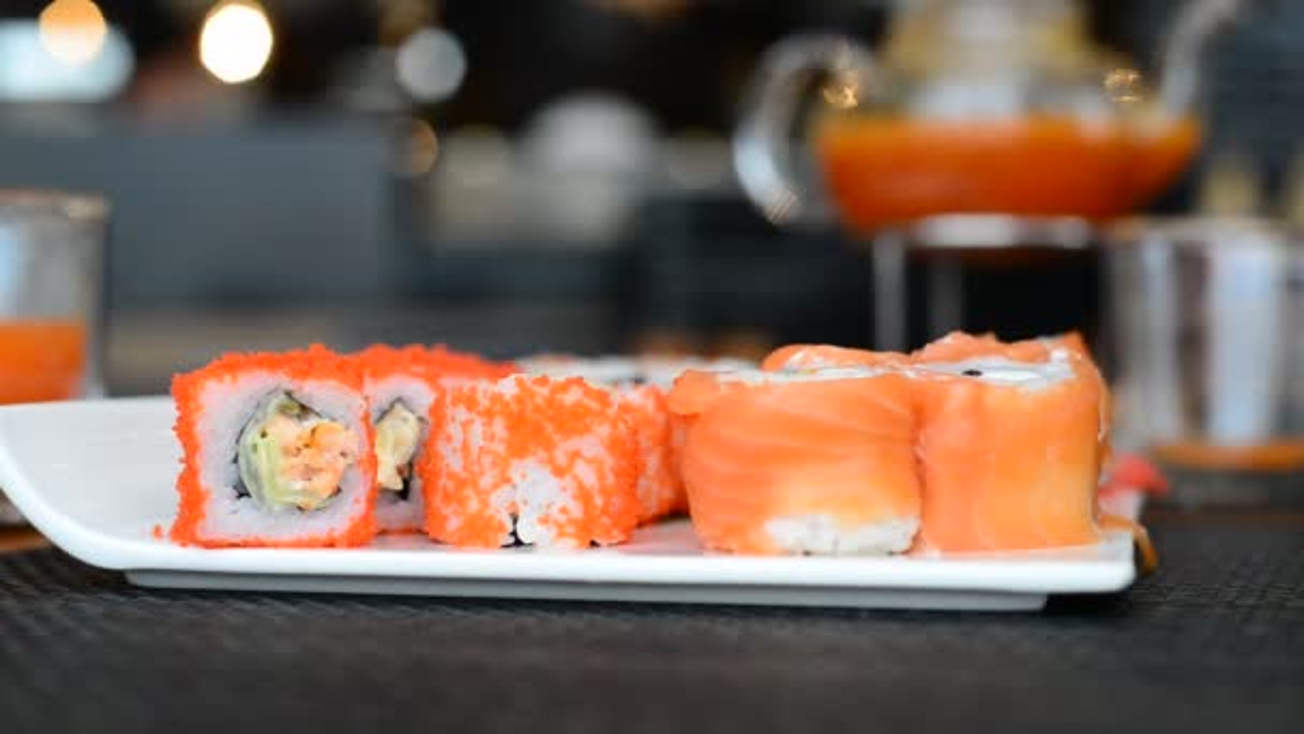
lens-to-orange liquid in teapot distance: 32.8 inches
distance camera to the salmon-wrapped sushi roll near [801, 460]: 18.6 inches
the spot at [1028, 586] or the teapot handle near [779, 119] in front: The spot at [1028, 586]
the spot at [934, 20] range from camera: 34.5 inches
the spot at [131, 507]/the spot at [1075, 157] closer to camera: The spot at [131, 507]
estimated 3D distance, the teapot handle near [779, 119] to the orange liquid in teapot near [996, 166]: 3.7 inches
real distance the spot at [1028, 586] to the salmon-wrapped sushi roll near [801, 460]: 2.0 inches
